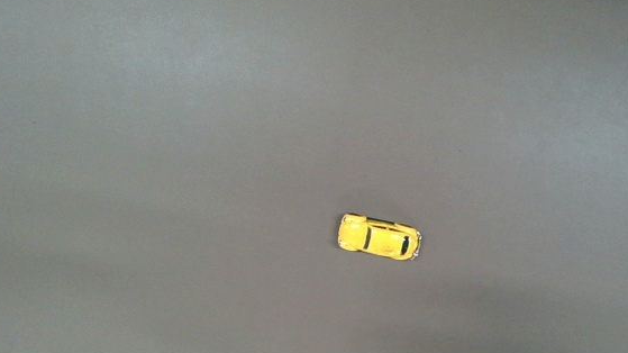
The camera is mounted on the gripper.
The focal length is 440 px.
Tell me how wide the yellow beetle car at x=362, y=234 is. Give it in inches.

about 1.7 inches

Before I go further, how long is the yellow beetle car at x=362, y=234? Give it in inches.

about 4.3 inches

For this image, determine the depth of the yellow beetle car at x=362, y=234. Give it in inches.

about 22.1 inches

